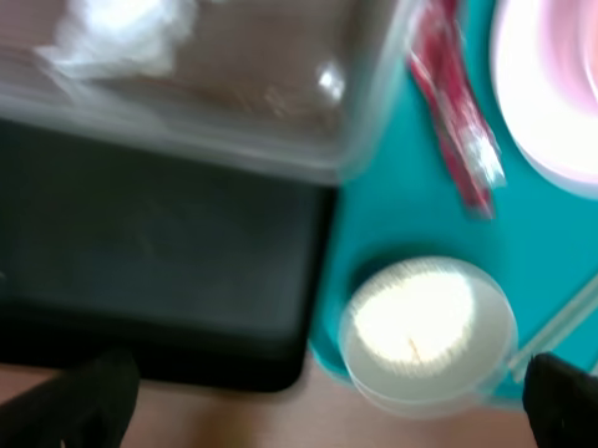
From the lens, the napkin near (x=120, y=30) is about 25.9cm away.
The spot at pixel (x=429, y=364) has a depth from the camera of 31.0cm.
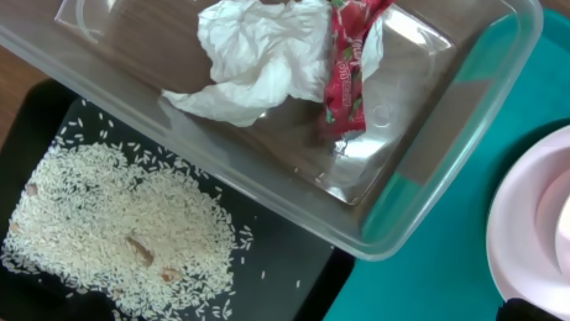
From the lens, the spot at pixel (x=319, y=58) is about 28.7cm away.
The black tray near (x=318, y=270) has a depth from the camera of 34.1cm.
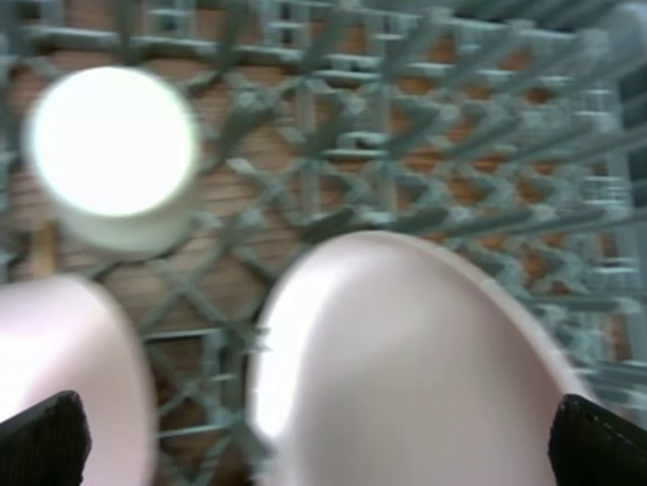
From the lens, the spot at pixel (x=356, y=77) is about 31.1cm away.
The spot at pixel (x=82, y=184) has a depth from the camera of 16.9cm.
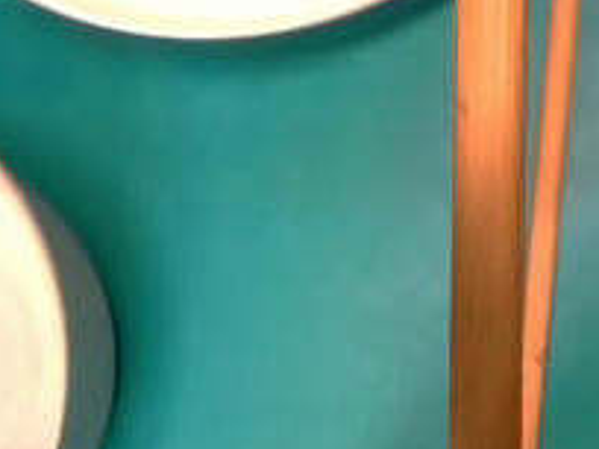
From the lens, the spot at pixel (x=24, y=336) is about 23.9cm away.
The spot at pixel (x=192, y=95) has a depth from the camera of 24.1cm.
